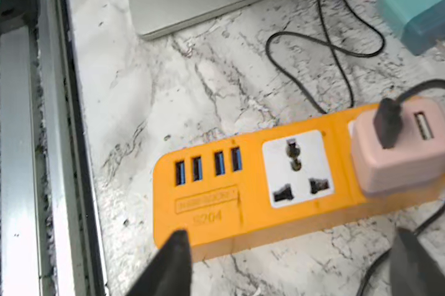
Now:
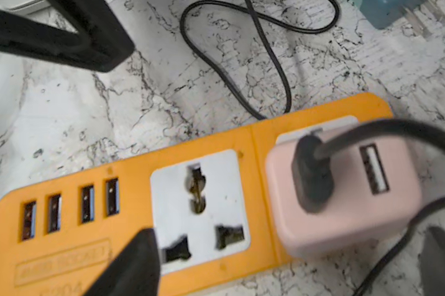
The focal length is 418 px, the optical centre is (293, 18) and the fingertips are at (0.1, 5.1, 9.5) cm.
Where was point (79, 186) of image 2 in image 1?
[213, 151]
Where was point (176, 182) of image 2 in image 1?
[279, 151]
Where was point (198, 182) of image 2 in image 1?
[295, 151]
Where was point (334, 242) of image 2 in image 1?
[400, 170]
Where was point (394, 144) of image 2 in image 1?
[435, 112]
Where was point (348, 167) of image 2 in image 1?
[407, 124]
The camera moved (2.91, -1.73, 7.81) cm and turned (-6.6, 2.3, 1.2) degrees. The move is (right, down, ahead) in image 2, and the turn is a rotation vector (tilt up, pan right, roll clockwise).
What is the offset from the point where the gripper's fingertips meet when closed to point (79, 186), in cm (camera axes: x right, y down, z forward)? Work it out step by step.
Same point in image 1: (213, 151)
Lens distortion: small
With the camera's turn undone = (213, 151) rotated by (6.6, -2.3, -1.2) degrees = (200, 102)
Disparity in x = 200 − 79 = 121 px
Pixels from centre = 200 − 293 = -93 px
Depth = (focal length × move right − pixels from centre × move ahead) ÷ disparity = (418 × 2.91 − (-93) × 7.81) ÷ 121 = (1216.38 − (-726.33)) ÷ 121 = 1942.71 ÷ 121 = 16.1 cm
Right of the camera ≈ -8.2 cm
Down from the camera ≈ 6.0 cm
Offset = (right, down, depth) − fingertips = (-8.2, 6.0, 16.1) − (0.1, 5.1, 9.5) = (-8.3, 0.9, 6.6) cm
Would the fingertips close on that exact spot? no
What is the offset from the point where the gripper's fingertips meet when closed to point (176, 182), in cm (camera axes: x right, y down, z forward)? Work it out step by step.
Same point in image 1: (279, 151)
Lens distortion: small
With the camera's turn undone = (279, 151) rotated by (6.6, -2.3, -1.2) degrees = (265, 100)
Disparity in x = 265 − 176 = 89 px
Pixels from centre = 265 − 293 = -28 px
Depth = (focal length × move right − pixels from centre × move ahead) ÷ disparity = (418 × 2.91 − (-28) × 7.81) ÷ 89 = (1216.38 − (-218.68)) ÷ 89 = 1435.06 ÷ 89 = 16.1 cm
Right of the camera ≈ -4.5 cm
Down from the camera ≈ 5.9 cm
Offset = (right, down, depth) − fingertips = (-4.5, 5.9, 16.1) − (0.1, 5.1, 9.5) = (-4.6, 0.8, 6.6) cm
Would the fingertips close on that exact spot? no
